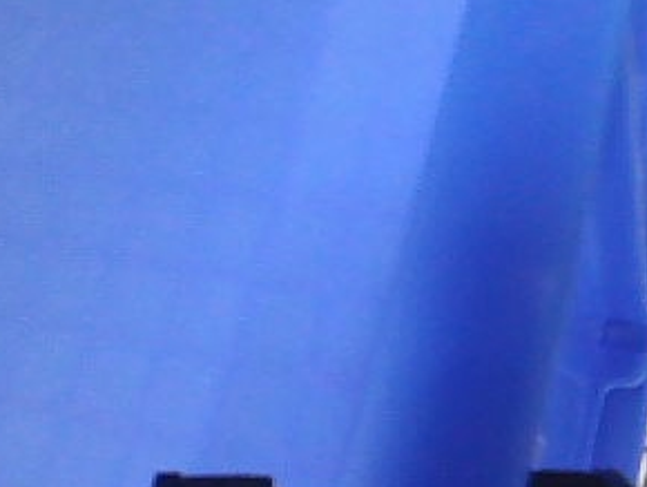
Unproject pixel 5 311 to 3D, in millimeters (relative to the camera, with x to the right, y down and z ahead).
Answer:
(-82, 18, 289)

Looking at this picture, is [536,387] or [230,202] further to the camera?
[230,202]

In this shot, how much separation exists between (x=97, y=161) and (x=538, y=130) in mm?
205

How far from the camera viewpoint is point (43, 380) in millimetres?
278

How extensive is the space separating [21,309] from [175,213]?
46 mm

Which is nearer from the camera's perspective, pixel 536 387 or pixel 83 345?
pixel 536 387

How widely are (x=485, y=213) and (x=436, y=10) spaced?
18.8 centimetres

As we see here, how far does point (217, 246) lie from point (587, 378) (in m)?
0.10

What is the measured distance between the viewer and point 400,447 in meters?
0.11

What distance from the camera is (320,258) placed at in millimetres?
278

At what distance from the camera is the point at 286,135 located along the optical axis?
0.959ft

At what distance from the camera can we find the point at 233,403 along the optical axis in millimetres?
270

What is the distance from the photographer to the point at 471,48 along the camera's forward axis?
126 mm

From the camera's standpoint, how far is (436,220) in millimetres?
118

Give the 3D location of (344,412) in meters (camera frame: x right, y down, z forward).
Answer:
(0.005, 0.041, 0.267)

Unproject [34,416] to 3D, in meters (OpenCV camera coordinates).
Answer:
(-0.071, 0.043, 0.275)

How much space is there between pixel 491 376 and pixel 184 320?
177mm

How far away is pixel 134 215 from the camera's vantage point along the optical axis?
0.29 meters

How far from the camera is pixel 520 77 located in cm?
11.9

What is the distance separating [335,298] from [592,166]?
16.2 cm
